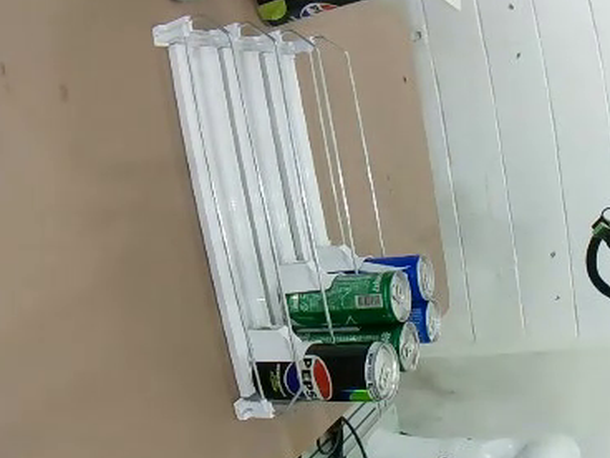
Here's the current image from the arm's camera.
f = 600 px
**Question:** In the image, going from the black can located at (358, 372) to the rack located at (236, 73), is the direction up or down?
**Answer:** Up.

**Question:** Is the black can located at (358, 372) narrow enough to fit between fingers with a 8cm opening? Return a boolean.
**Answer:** True

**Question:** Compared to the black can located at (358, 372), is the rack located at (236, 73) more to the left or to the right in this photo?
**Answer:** Left.

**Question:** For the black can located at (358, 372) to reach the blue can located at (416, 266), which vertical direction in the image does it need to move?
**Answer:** Up.

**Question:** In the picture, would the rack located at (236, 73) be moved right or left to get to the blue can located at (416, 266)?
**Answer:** Right.

